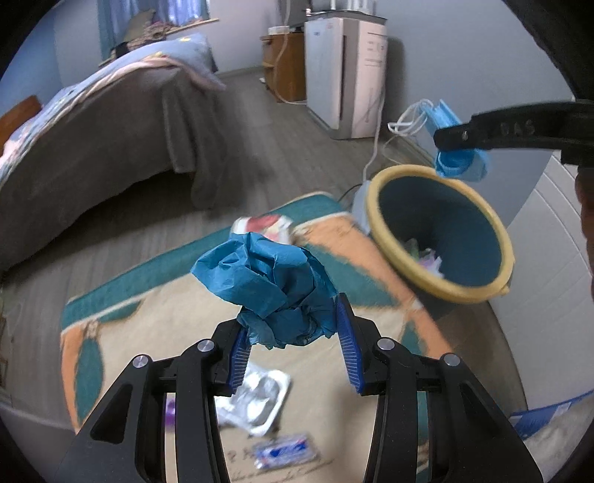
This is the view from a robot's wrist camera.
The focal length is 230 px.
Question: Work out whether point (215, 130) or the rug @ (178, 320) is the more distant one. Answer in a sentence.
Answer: Given point (215, 130) and the rug @ (178, 320), the farther one from the lens is point (215, 130).

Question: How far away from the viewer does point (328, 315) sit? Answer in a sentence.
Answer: Looking through the camera, point (328, 315) is about 10.7 cm away.

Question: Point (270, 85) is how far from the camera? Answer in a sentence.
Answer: In camera coordinates, point (270, 85) has a depth of 137.8 cm.

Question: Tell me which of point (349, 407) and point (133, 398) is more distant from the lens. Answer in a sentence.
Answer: As for point (349, 407) and point (133, 398), the farther away is point (349, 407).

